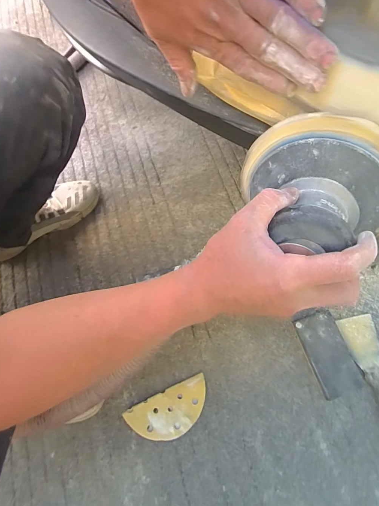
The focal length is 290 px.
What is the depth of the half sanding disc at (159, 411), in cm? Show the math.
Edge pixels: (126, 423), (205, 382)
True span: about 15.0 cm
Span in pixels = sqrt((205 - 126)^2 + (423 - 382)^2) = 89 px
Distance = focal length * true span / span in pixels = 290 * 15.0 / 89 = 48.9 cm
